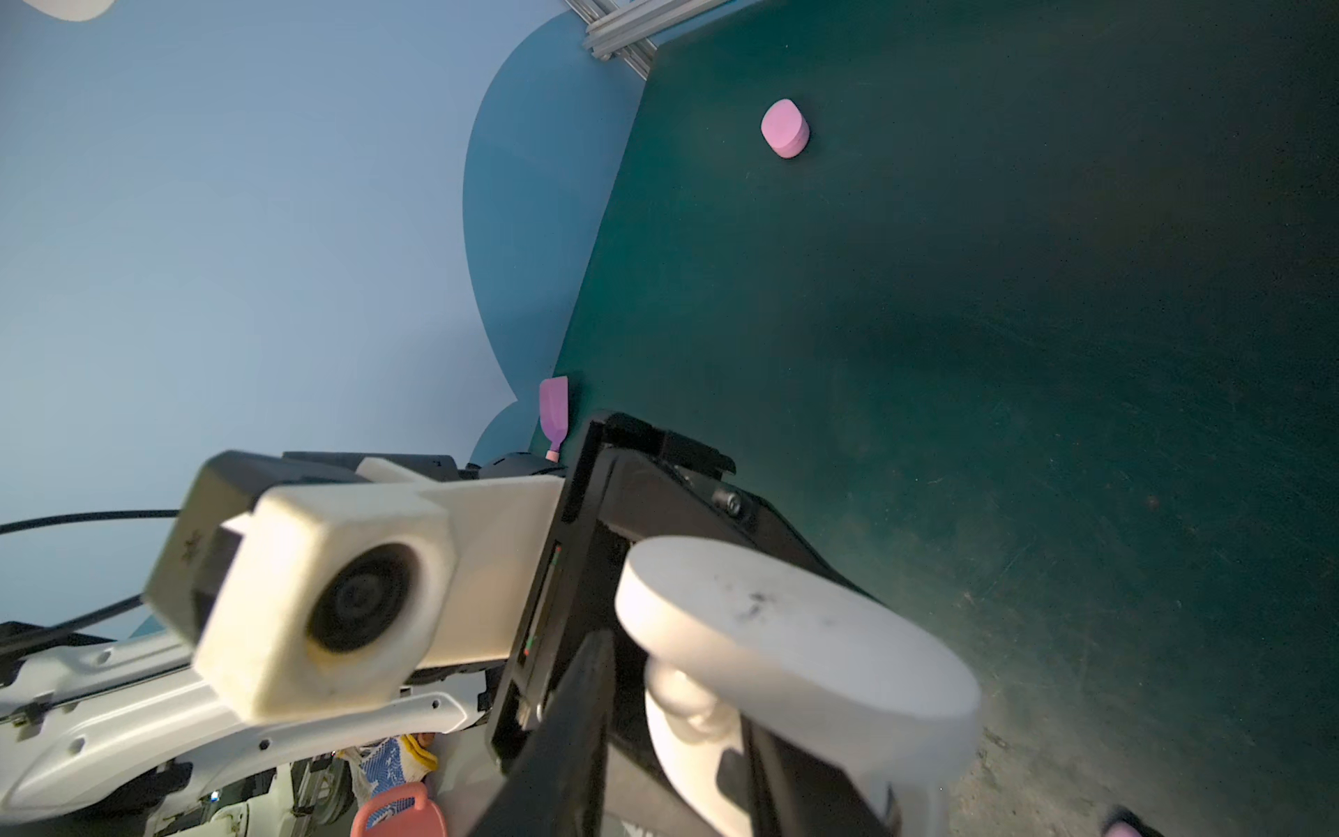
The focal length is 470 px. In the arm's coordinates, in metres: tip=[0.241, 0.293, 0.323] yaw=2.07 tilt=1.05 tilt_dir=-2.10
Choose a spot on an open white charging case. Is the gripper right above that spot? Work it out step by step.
Open white charging case: at (791, 638)
Spot straight below the gripper: (985, 592)
Offset right in the picture ≈ 0.033 m (as if seen from straight overhead; perspective puts the point's pixel left of the landing spot)
Offset up in the picture ≈ 0.005 m (as if seen from straight overhead; perspective puts the point's pixel below the landing spot)
Picture right, in the arm's axes = (cos(yaw), sin(yaw)) = (cos(2.07), sin(2.07)) = (-0.479, 0.878)
Picture up, in the arm's axes = (-sin(yaw), cos(yaw)) = (-0.878, -0.479)
Move = offset right × picture right + offset up × picture up = 0.033 × (-0.479, 0.878) + 0.005 × (-0.878, -0.479) = (-0.020, 0.027) m
Goal = tip + move = (0.241, 0.293) + (-0.020, 0.027) = (0.221, 0.320) m
Length of the move = √((-0.020)² + 0.027²) = 0.034 m
Lined up (within 0.02 m)? 0.034 ≥ 0.02, so no
